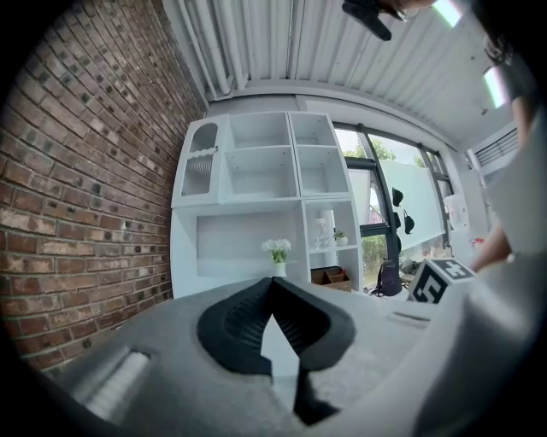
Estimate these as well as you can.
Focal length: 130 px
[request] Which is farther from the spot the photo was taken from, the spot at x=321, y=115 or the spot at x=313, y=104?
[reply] The spot at x=313, y=104
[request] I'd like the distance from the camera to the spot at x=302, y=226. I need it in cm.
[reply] 62.3 cm
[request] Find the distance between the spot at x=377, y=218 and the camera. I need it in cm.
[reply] 131.8 cm
